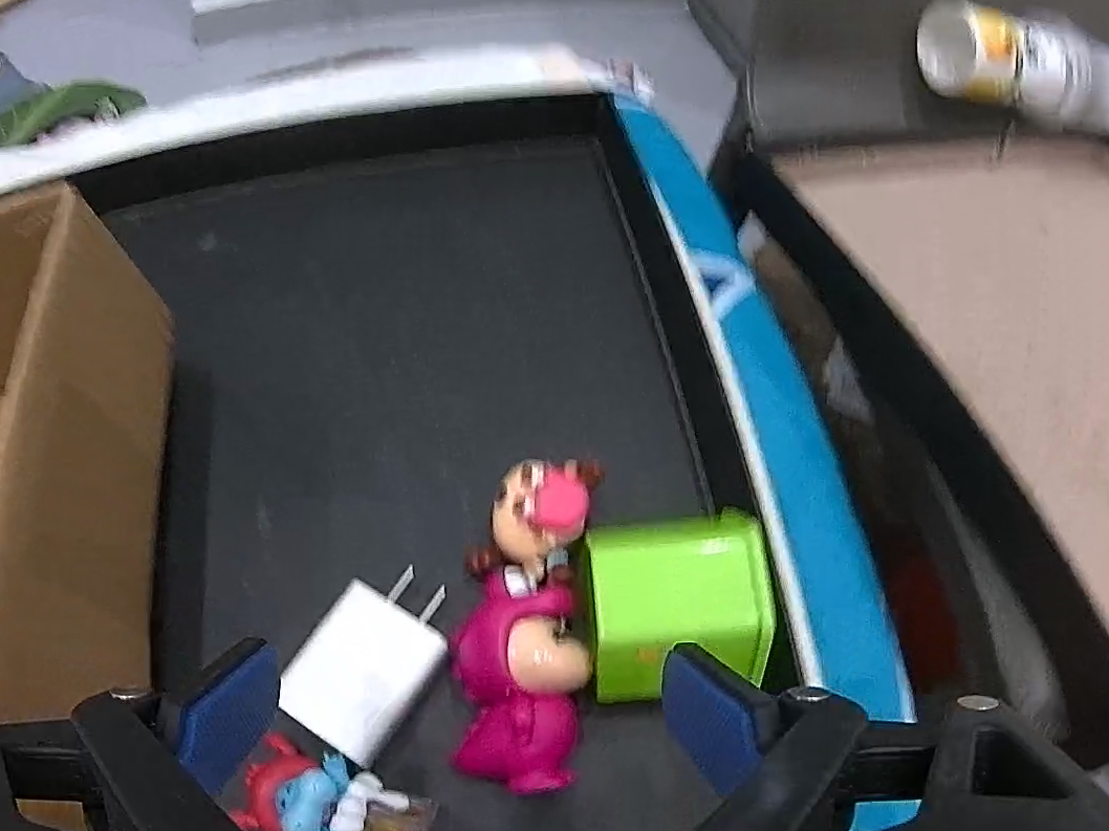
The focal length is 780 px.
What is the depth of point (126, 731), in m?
0.079
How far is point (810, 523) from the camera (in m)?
0.262
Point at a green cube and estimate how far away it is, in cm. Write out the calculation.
Pixel: (670, 585)
Opposite edges: (586, 618), (773, 594)
Size in pixels = √((773 − 586)² + (618 − 594)²) = 189 px
Physical size ≈ 5.3 cm
Depth = focal length × physical size / size in pixels = 780 × 5.3 / 189 = 21.9 cm
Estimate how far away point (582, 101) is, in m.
0.334
